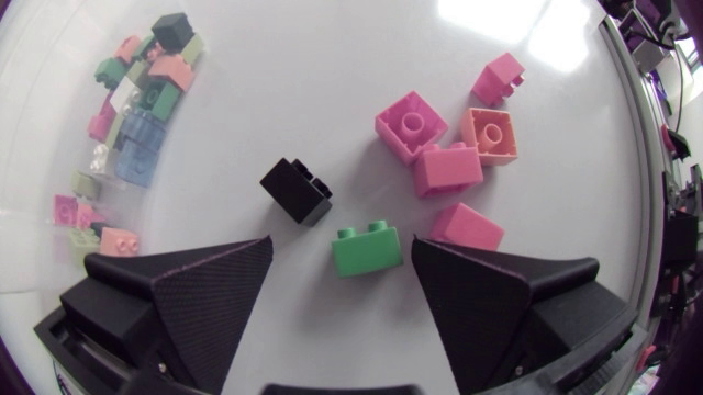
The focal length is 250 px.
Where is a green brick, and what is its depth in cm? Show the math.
Pixel: (367, 252)
Edges: (334, 255), (397, 241)
Span in pixels = sqrt((397 - 334)^2 + (255 - 241)^2) = 65 px
Physical span ≈ 3.1 cm
Depth = focal length * physical span / span in pixels = 250 * 3.1 / 65 = 11.9 cm
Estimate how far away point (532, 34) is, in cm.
17.2
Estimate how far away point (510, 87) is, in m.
0.134
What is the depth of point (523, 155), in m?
0.146
